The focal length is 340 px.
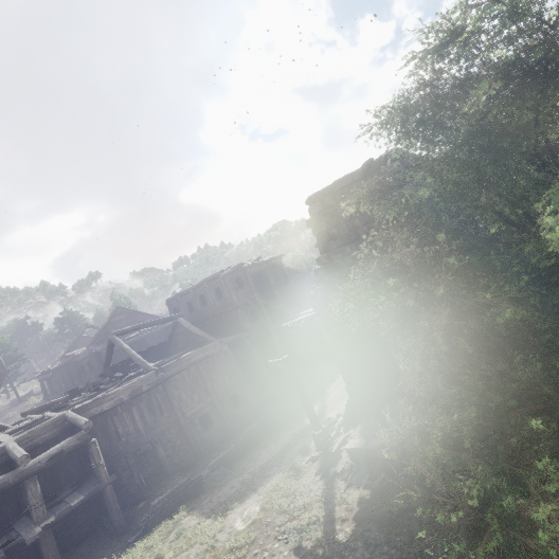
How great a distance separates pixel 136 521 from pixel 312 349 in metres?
20.5

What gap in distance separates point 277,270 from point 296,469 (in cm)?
2117

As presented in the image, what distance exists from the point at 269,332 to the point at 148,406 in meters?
10.8

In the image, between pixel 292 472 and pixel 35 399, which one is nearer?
pixel 292 472

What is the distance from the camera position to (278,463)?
15842mm

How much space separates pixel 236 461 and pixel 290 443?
2.87m

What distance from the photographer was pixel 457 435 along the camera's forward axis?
4167mm

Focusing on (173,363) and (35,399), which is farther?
(35,399)

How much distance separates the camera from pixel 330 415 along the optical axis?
18.3m

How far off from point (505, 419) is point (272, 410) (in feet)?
71.2

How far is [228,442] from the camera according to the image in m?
21.6

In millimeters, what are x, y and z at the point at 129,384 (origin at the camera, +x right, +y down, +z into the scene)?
(-8211, 5817, 19597)

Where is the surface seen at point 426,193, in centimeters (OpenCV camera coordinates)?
(244, -143, 541)

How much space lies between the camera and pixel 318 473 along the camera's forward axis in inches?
552

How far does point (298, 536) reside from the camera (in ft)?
36.2

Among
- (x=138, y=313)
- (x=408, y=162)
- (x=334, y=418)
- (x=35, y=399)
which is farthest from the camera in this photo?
(x=35, y=399)

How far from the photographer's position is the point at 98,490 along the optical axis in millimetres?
14940

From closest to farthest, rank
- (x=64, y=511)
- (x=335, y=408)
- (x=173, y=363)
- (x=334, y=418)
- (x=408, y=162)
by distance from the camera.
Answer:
1. (x=408, y=162)
2. (x=64, y=511)
3. (x=334, y=418)
4. (x=335, y=408)
5. (x=173, y=363)

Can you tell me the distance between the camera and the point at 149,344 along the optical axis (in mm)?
37275

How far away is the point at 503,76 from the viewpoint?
4.16 metres

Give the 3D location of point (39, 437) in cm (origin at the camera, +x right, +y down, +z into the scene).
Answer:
(-1083, 718, 1647)

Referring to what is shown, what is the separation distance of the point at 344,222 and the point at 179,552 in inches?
526

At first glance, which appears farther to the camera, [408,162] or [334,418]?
[334,418]
